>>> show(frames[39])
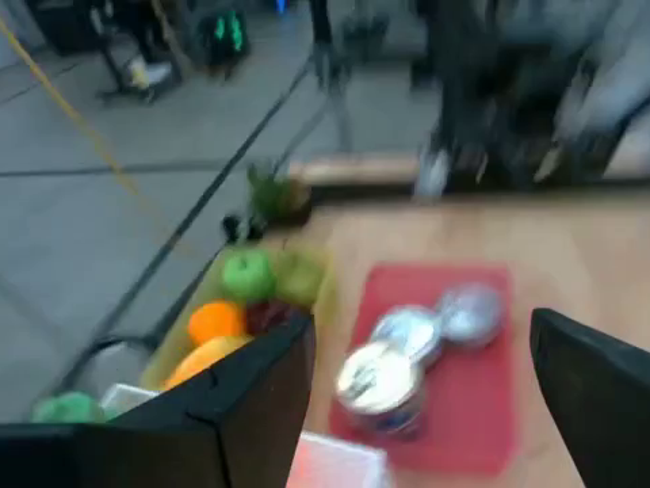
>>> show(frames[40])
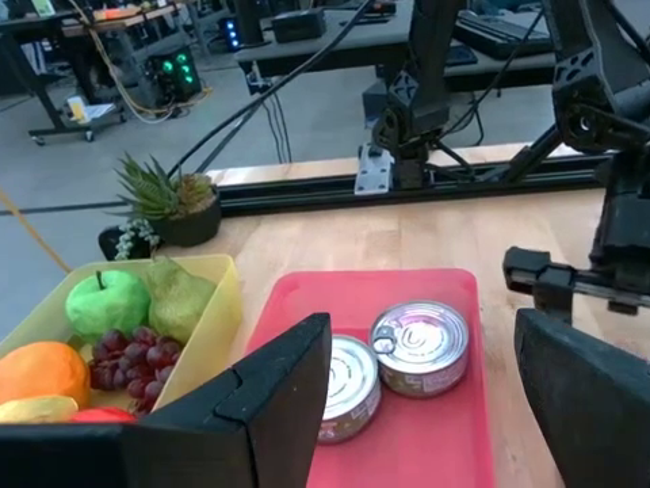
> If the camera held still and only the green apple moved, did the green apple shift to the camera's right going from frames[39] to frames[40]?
No
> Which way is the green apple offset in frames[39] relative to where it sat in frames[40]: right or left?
Right
